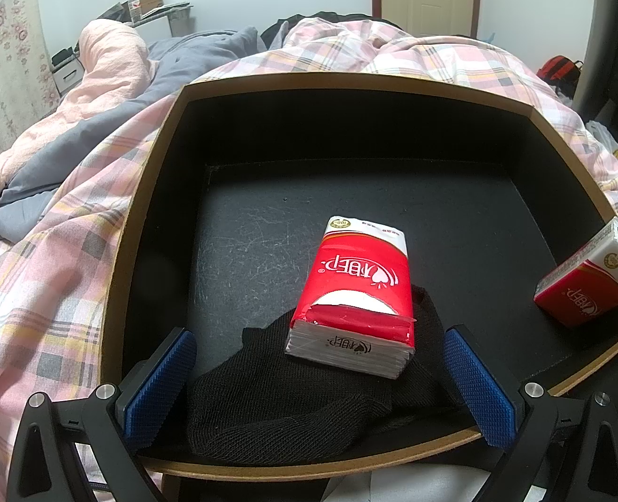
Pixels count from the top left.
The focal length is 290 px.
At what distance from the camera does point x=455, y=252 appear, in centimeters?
about 19.6 centimeters
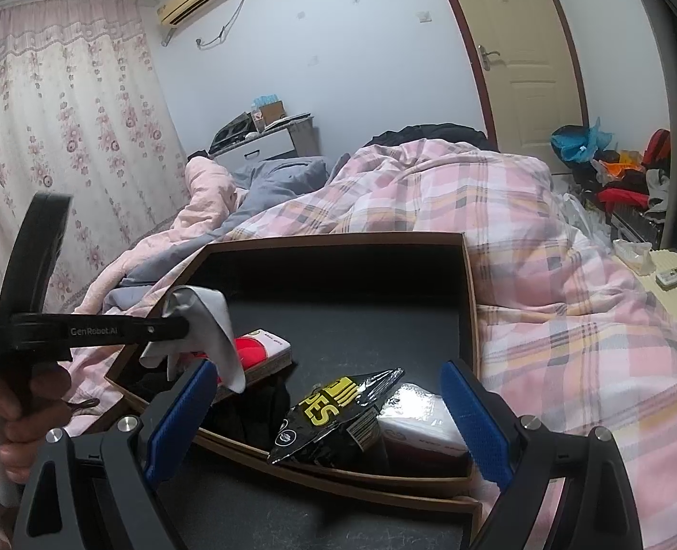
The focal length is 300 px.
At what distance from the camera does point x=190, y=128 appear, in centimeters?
about 199.0 centimeters
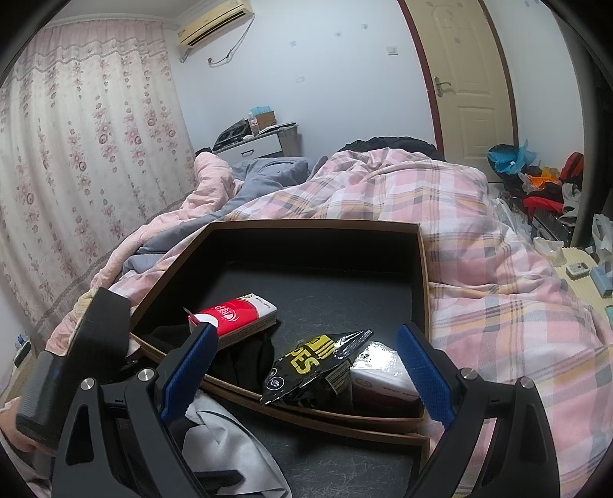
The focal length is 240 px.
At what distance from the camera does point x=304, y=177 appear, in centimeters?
about 67.2 centimeters
